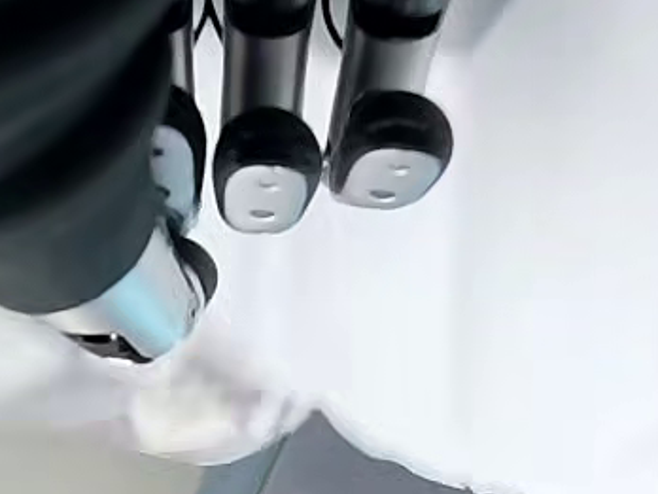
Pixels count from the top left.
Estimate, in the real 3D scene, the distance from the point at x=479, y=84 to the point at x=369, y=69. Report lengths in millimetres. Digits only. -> 100
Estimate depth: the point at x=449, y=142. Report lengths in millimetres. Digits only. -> 117
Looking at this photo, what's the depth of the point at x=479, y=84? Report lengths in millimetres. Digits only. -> 204
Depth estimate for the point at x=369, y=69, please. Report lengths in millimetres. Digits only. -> 114
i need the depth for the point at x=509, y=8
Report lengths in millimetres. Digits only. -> 182
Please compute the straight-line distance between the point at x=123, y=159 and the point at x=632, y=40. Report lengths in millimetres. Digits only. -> 167
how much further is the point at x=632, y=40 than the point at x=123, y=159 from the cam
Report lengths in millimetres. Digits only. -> 120
